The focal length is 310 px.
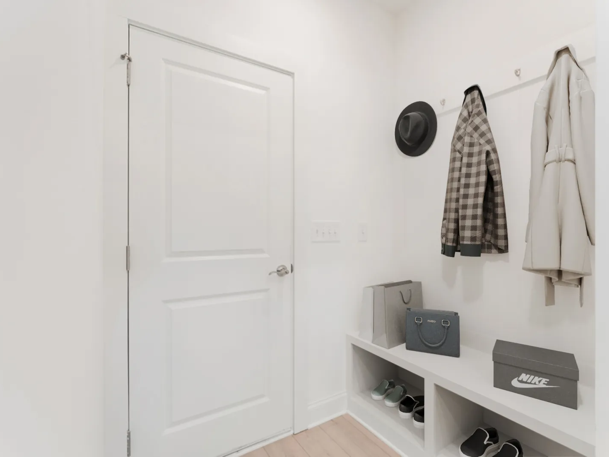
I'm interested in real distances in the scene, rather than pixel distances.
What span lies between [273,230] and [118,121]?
80 centimetres

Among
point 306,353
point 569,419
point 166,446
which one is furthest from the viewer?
point 306,353

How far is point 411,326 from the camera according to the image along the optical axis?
1581 mm

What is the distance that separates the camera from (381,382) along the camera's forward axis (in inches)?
71.9

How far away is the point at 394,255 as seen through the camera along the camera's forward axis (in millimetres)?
2030

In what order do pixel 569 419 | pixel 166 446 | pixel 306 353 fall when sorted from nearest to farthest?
pixel 569 419
pixel 166 446
pixel 306 353

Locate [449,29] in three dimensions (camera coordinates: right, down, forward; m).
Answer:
(0.82, -1.13, 1.78)

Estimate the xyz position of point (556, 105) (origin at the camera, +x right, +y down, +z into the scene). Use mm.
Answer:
(983, -479, 1228)

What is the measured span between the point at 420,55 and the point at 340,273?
143cm

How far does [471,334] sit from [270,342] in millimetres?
1055

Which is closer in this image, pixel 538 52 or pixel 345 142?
pixel 538 52

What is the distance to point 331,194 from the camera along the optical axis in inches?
68.9

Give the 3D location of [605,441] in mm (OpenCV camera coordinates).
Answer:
(487, 344, 510)

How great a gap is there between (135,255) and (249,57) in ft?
3.41

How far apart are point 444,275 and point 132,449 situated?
5.57 feet

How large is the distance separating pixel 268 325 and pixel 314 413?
1.84 feet

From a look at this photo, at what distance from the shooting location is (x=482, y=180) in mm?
1464

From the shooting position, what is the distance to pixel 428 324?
1.55 meters

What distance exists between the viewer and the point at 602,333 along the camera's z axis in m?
0.51

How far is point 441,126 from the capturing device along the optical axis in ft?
5.95

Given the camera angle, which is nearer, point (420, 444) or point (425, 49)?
point (420, 444)

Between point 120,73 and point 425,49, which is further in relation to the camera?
point 425,49

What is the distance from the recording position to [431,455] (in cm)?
130
